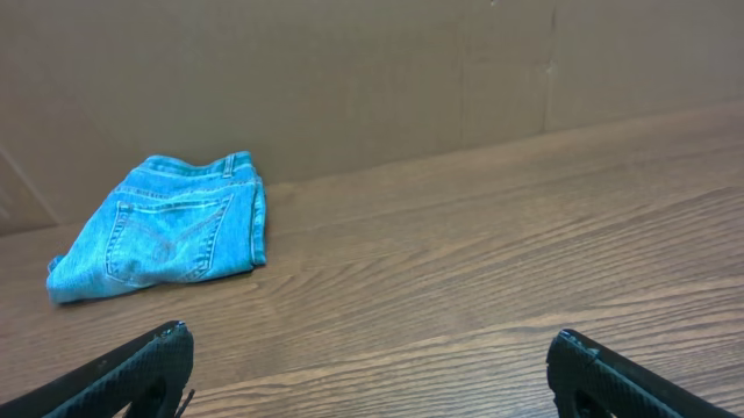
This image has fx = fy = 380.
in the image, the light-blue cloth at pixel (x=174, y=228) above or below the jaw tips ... above
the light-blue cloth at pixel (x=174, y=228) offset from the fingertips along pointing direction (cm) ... 32.3
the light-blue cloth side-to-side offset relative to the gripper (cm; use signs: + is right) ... -23.9
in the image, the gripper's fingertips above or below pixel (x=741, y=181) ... below
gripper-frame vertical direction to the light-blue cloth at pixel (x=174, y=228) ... down
